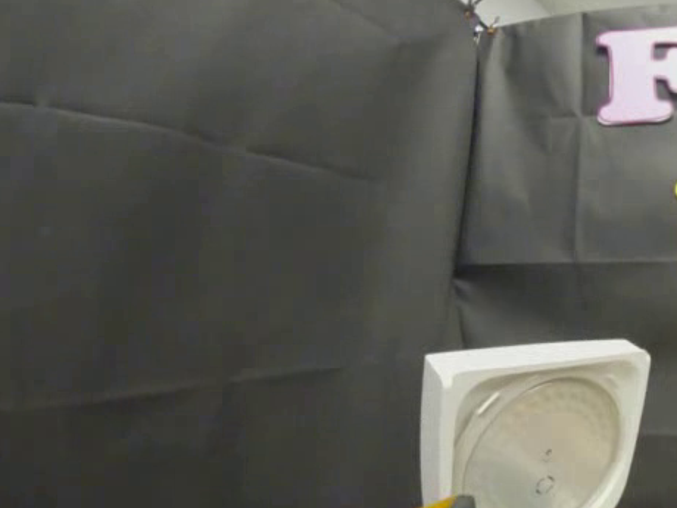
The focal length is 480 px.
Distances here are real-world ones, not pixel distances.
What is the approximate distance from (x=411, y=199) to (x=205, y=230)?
1.773ft

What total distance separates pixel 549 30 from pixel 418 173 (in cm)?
71.6

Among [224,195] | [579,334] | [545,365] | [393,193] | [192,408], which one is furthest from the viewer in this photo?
[393,193]

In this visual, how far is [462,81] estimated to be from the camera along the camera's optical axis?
131.8 cm

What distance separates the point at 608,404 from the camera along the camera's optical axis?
1.352 ft

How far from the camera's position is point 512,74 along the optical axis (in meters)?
1.280

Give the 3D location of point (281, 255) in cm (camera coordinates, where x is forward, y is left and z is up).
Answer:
(87.6, 10.7, -0.2)

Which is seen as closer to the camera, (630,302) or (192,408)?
(192,408)

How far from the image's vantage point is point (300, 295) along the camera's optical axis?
897 mm

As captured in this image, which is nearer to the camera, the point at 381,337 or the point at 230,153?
the point at 230,153

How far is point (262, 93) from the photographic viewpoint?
2.797 feet

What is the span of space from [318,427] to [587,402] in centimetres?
59.5

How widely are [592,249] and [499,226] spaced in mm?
263

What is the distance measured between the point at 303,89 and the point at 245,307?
483 mm

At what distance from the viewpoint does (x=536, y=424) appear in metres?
0.393

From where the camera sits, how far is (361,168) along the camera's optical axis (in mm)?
1023

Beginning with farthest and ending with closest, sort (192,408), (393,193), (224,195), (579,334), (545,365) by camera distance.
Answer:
(393,193)
(579,334)
(224,195)
(192,408)
(545,365)

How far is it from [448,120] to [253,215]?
69.0 cm

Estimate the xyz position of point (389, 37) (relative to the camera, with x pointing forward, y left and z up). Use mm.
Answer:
(1113, -68, 623)

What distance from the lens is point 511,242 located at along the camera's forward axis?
3.662 feet

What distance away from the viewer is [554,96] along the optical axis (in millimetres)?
1153

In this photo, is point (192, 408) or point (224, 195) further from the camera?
point (224, 195)

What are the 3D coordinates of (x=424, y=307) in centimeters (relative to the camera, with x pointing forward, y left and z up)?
(110.5, -20.5, -14.3)
